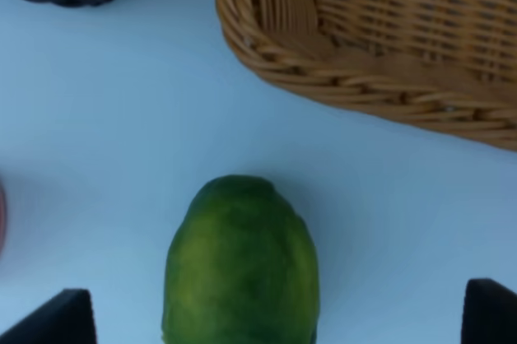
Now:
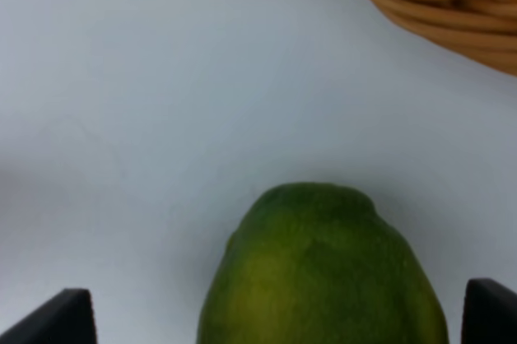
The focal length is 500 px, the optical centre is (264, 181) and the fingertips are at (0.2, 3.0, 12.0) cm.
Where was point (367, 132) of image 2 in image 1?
[279, 144]
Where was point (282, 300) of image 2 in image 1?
[212, 242]
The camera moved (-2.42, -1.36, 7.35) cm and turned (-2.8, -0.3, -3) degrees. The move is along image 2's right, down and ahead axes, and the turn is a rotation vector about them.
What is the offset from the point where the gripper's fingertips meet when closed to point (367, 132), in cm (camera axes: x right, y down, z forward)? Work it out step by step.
In image 1: (279, 144)
Lens distortion: small
Corrected for the turn = (279, 144) rotated by (2.8, 0.3, 3) degrees = (284, 120)
Parallax in x = 284 − 367 = -83 px
Pixels from centre = 284 − 264 = 20 px
Depth = (focal length × move right − pixels from centre × move ahead) / parallax = (500 × (-2.42) − 20 × 7.35) / (-83) = (-1210 − 147) / (-83) = -1357 / (-83) = 16.3 cm
Right of the camera = (x − centre x) × depth / focal length = (367 − 264) × 16.3 / 500 = 3.4 cm
Down from the camera = (y − centre y) × depth / focal length = (132 − 181) × 16.3 / 500 = -1.6 cm
Offset = (right, down, depth) − fingertips = (3.4, -1.6, 16.3) − (0.2, 3.0, 12.0) = (3.2, -4.6, 4.3) cm
Between the fingers? no
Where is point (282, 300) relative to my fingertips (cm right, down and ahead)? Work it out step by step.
In image 1: (212, 242)
Lens distortion: small
Corrected for the turn = (212, 242) rotated by (2.8, 0.3, 3) degrees = (212, 215)
Parallax in y = 215 − 300 = -85 px
Pixels from centre = 215 − 181 = 34 px
Depth = (focal length × move down − pixels from centre × move ahead) / parallax = (500 × (-1.36) − 34 × 7.35) / (-85) = (-680 − 249.9) / (-85) = -929.9 / (-85) = 10.9 cm
Right of the camera = (x − centre x) × depth / focal length = (282 − 264) × 10.9 / 500 = 0.4 cm
Down from the camera = (y − centre y) × depth / focal length = (300 − 181) × 10.9 / 500 = 2.6 cm
Offset = (right, down, depth) − fingertips = (0.4, 2.6, 10.9) − (0.2, 3.0, 12.0) = (0.2, -0.4, -1.1) cm
Between the fingers? yes
